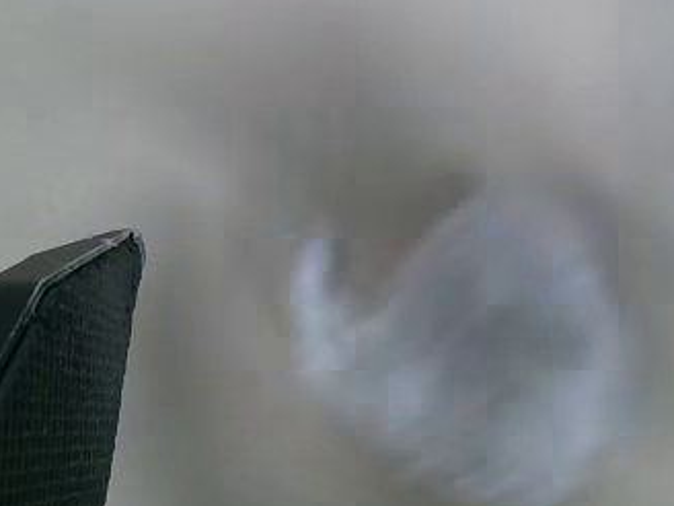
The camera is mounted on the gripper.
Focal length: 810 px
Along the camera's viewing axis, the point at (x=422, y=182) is 174 mm out.
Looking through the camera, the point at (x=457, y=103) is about 185 mm away.
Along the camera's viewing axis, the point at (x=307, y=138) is 174 mm out.
